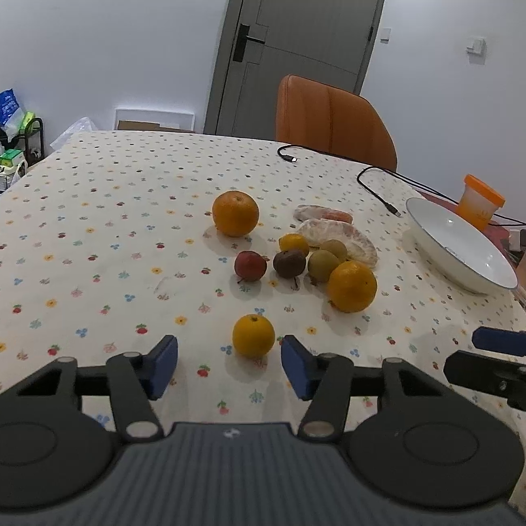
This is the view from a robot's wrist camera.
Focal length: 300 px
If a divider were set up midway between the orange-lidded cup and the small orange located at (253, 334), which compartment would the small orange located at (253, 334) end up in, from the camera's view: right or left?
Answer:
left
Is the list [the orange-lidded cup, the red fruit located at (250, 265)] already sorted by image x from largest to smallest, with x growing rightward?
Answer:
yes
If the orange-lidded cup and the large orange located at (352, 286) were towed in a line straight toward the camera, would the large orange located at (352, 286) be in front?
Answer:
yes
If this image loads line by line from the top down, which of the orange-lidded cup or the large orange located at (352, 286) appears on screen first?
Answer:
the orange-lidded cup
